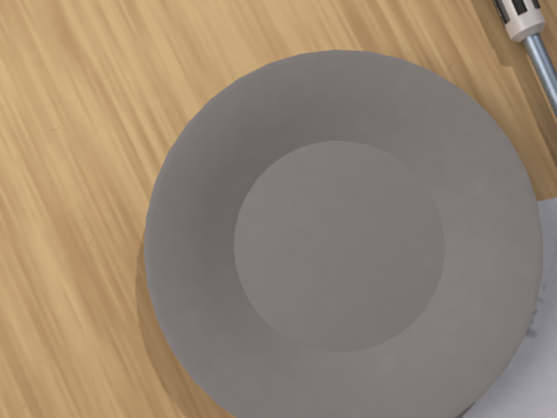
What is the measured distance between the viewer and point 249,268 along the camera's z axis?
0.258 m

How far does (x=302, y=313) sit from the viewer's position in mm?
256

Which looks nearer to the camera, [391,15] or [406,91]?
[406,91]

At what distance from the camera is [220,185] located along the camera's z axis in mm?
255

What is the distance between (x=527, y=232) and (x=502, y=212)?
13 millimetres

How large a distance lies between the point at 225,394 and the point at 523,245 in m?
0.143

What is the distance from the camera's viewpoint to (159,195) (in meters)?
0.244

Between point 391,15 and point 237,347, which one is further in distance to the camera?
point 391,15

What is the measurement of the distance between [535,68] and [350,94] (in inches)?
3.46

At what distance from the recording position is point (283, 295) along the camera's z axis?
257 millimetres

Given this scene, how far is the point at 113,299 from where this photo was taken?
0.261m

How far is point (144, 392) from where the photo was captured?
25.7 cm

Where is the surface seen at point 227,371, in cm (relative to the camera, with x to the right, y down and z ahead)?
(-2.2, 7.0, 24.2)

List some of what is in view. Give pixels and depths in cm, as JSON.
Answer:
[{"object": "plate", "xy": [343, 242], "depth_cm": 25.9}]

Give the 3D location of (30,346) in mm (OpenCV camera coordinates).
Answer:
(-114, 63, 259)

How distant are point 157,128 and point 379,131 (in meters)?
0.105

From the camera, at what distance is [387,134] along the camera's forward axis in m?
0.260

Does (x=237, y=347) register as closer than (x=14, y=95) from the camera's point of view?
Yes
